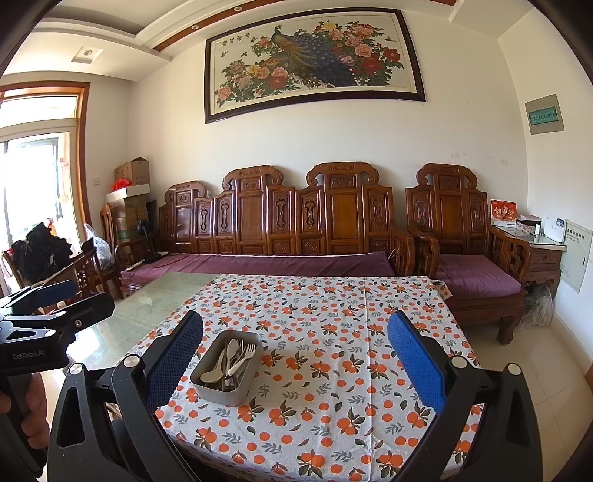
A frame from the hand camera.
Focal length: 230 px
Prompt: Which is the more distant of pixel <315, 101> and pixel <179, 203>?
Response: pixel <179, 203>

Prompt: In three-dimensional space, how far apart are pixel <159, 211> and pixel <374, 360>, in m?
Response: 2.29 m

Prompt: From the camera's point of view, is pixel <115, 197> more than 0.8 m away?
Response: yes

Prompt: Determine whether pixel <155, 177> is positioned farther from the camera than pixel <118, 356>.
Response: yes

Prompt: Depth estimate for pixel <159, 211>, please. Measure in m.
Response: 2.01 m

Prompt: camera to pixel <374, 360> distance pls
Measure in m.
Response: 0.49 m

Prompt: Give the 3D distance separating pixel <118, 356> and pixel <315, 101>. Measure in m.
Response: 1.85 m

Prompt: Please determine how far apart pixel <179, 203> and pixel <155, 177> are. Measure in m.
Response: 0.50 m

